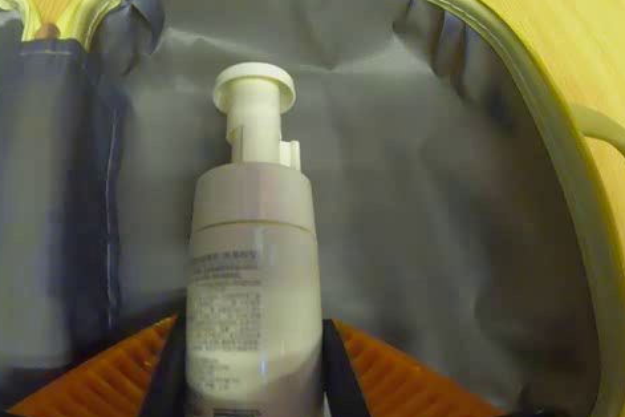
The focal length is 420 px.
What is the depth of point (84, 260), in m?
0.140
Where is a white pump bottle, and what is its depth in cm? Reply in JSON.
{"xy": [254, 286], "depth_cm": 12.6}
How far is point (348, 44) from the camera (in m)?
0.221
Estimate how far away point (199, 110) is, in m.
0.206
